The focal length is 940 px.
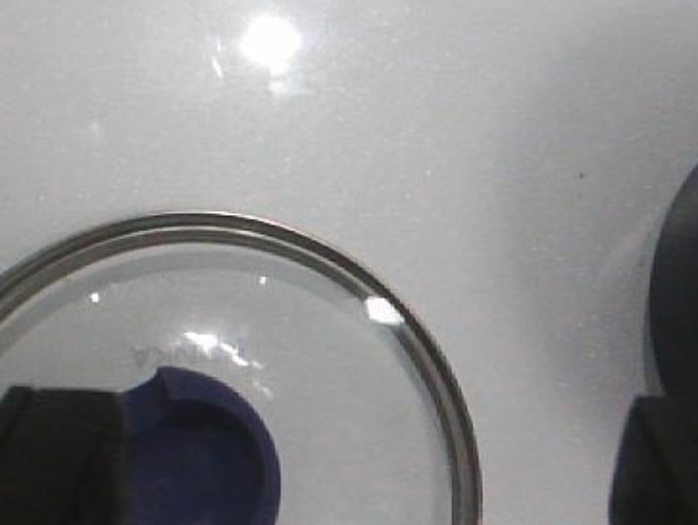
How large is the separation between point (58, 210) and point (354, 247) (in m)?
0.095

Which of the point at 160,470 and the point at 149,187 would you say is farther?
the point at 149,187

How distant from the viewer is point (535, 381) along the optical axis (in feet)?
0.957

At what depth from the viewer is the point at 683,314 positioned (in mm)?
265

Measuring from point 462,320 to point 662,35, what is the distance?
4.84 inches

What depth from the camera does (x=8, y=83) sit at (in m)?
0.312

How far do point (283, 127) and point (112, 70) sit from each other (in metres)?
0.060

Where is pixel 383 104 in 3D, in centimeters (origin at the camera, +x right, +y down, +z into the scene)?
(1.2, -5.3, 31.4)

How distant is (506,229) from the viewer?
0.996 ft

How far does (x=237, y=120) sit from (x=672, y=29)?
15.2 centimetres

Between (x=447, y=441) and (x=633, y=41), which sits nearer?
(x=447, y=441)

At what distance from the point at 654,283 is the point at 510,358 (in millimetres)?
51

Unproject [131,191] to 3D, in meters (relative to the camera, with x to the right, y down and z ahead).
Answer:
(-0.070, -0.023, 0.305)

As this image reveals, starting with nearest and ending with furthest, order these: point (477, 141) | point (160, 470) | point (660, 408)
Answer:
point (660, 408)
point (160, 470)
point (477, 141)

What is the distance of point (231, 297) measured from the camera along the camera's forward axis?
0.297 meters

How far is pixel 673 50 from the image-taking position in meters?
0.320

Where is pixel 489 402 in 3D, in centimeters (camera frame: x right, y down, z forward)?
(4.3, 4.3, 29.0)

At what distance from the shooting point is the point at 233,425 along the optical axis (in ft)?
0.753

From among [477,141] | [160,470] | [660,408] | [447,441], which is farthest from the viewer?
[477,141]

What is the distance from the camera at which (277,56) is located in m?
0.317

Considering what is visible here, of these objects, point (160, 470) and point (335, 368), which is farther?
point (335, 368)

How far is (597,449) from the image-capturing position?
287mm
